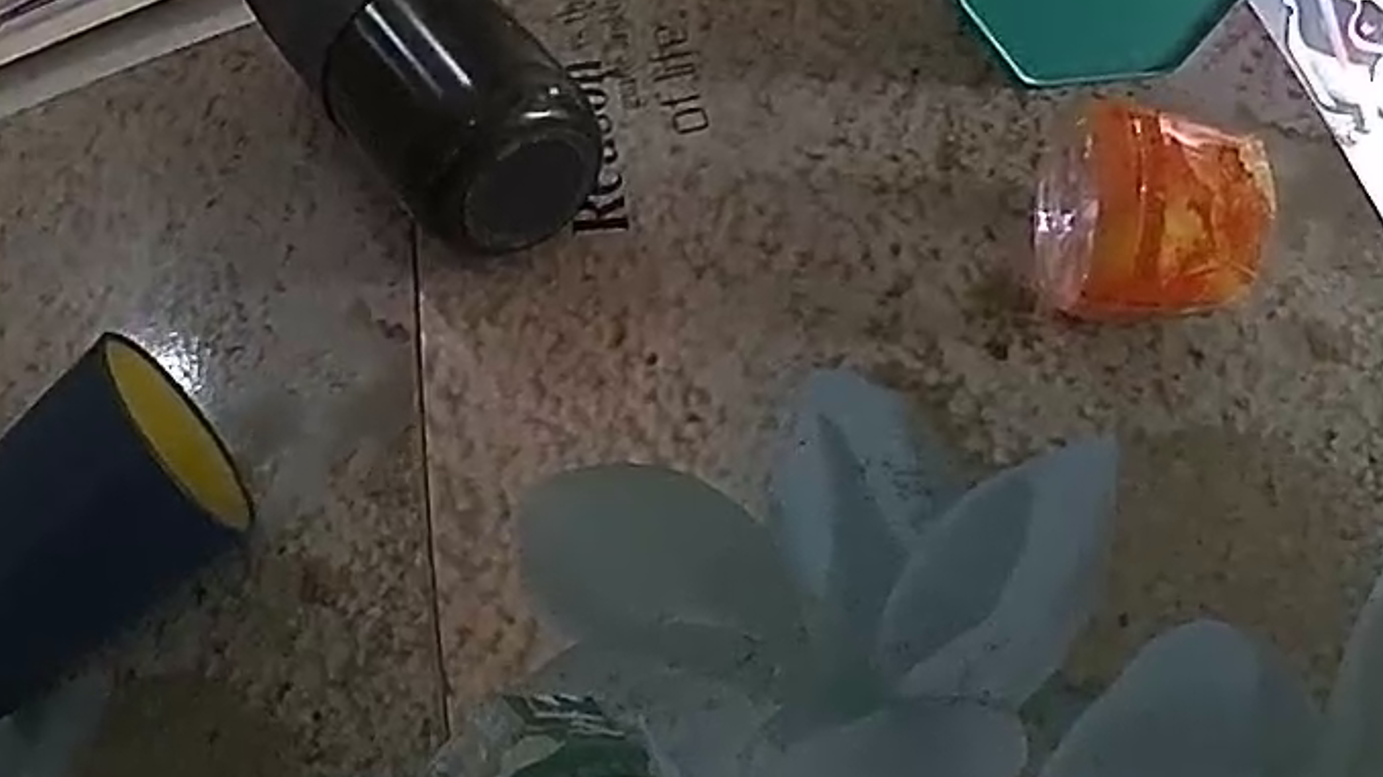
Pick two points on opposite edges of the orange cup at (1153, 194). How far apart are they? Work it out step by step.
Real size ≈ 5.8 cm
Endpoints: (1153, 109), (1153, 315)
Size in pixels = 315 − 109 = 206 px
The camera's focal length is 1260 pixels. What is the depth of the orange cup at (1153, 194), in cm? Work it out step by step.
Depth = focal length × real size / size in pixels = 1260 × 5.8 / 206 = 35.5 cm
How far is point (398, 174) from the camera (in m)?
0.369
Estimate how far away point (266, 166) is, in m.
0.440
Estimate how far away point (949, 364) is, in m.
0.373
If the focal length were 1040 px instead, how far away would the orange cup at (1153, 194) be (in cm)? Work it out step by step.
Depth = focal length × real size / size in pixels = 1040 × 5.8 / 206 = 29.3 cm
